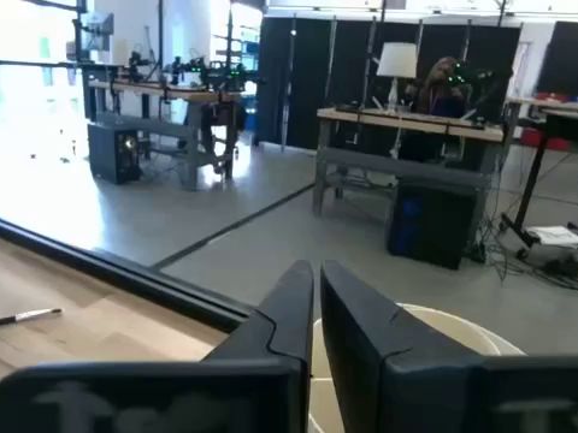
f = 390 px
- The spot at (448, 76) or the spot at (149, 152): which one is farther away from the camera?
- the spot at (149, 152)
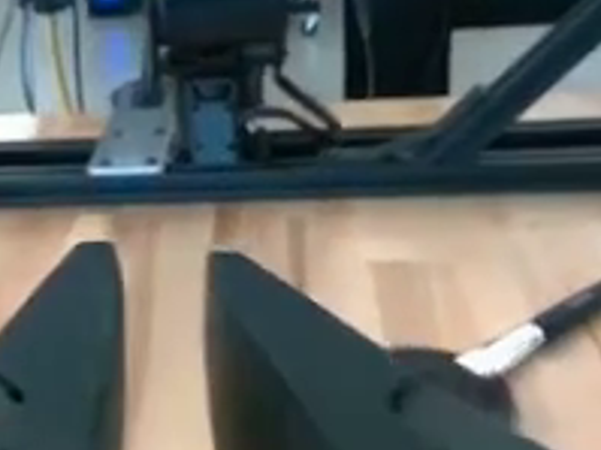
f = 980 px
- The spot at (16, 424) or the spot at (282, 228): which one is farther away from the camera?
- the spot at (282, 228)
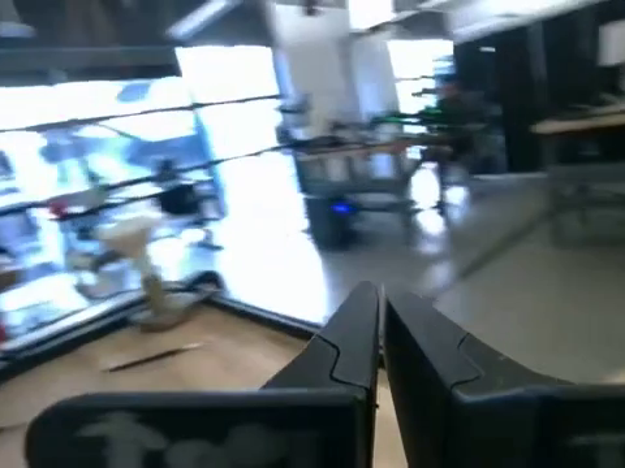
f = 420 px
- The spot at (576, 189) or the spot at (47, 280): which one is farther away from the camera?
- the spot at (47, 280)
